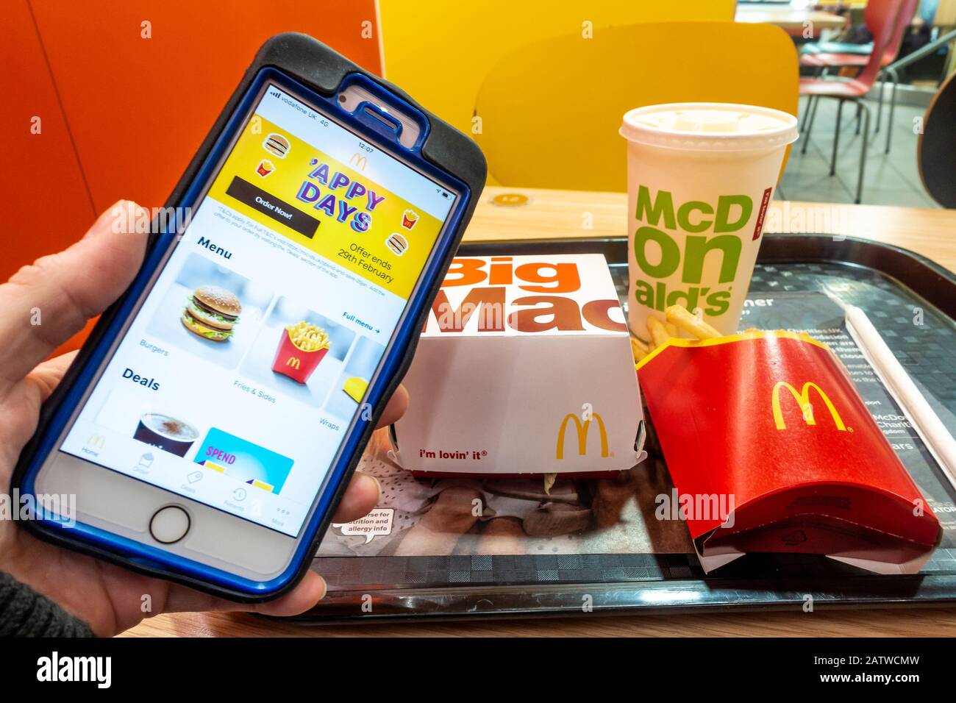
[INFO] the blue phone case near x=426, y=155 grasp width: 92 millimetres
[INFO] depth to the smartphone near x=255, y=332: 245 millimetres
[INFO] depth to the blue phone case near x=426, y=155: 263 millimetres
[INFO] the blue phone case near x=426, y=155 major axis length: 176 millimetres
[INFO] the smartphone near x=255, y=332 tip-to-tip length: 175 millimetres
